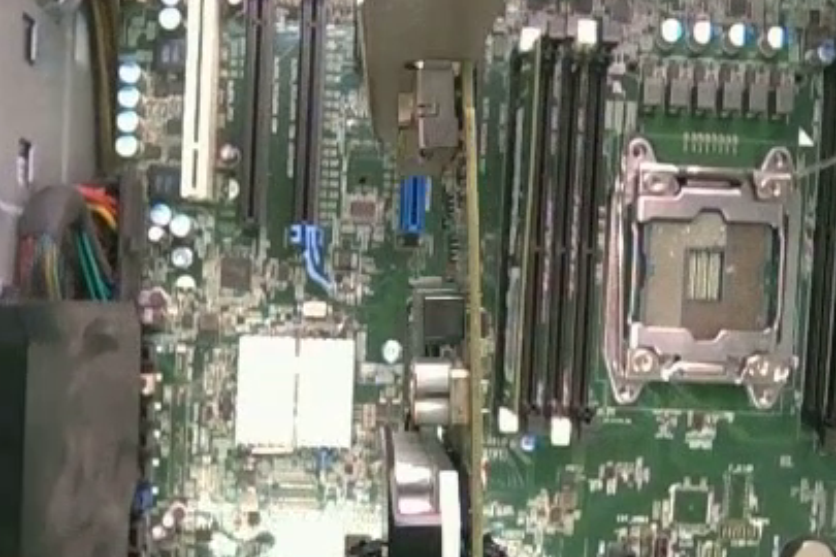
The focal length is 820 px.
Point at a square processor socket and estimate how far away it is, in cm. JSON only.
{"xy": [702, 246], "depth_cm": 31.7}
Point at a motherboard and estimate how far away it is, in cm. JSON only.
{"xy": [702, 298], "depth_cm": 31.8}
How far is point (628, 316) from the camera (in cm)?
31.7
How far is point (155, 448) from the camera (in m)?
0.318
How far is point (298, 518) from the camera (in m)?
0.320
